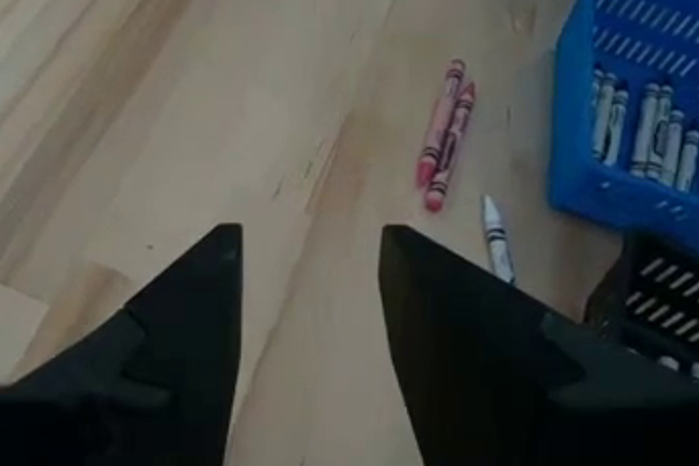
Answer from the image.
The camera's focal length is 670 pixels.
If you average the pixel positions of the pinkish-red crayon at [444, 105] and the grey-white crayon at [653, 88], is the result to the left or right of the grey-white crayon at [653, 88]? Left.
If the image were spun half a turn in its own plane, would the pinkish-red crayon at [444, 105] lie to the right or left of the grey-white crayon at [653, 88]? Right.
